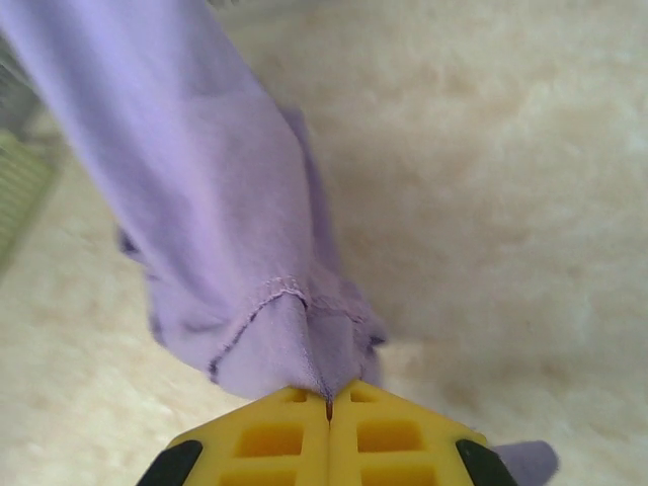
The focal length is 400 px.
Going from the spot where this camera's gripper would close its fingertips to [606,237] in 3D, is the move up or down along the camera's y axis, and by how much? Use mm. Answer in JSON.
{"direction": "up", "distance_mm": 43}

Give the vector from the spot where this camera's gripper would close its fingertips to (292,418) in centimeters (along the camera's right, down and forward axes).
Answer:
(-0.6, -0.5, -2.2)

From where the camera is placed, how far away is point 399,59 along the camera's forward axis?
493 millimetres

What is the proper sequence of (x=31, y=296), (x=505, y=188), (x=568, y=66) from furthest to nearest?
(x=31, y=296) > (x=568, y=66) > (x=505, y=188)

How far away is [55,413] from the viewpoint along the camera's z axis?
0.41m

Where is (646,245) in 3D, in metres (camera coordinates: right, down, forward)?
(0.250, -0.001, 0.306)

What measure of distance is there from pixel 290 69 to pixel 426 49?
0.616ft

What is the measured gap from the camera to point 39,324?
0.48 meters

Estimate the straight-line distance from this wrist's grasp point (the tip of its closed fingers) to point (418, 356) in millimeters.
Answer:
248

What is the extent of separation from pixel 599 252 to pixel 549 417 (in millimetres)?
137

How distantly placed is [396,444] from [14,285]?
0.64 metres

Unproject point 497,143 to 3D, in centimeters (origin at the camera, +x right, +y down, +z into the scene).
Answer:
(17.2, -10.3, 39.2)

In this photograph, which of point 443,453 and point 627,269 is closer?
point 443,453

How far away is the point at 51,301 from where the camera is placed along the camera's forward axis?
49.8 cm

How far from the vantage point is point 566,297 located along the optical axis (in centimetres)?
30.8

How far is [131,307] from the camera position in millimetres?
448

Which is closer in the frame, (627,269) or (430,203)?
(627,269)

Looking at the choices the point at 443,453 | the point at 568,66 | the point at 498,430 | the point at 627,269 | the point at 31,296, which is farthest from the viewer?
the point at 31,296

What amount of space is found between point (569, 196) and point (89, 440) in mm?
502

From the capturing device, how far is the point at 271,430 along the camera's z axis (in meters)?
0.07

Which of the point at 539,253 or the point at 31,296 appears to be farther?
the point at 31,296

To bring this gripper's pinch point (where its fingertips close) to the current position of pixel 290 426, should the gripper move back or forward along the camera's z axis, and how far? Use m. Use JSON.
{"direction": "back", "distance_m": 0.023}

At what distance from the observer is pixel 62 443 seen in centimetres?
39.4

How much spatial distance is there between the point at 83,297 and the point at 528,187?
50.7 cm

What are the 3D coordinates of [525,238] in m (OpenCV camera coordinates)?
(0.173, -0.008, 0.339)

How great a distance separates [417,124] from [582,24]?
0.674 feet

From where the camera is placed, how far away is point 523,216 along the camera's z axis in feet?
1.15
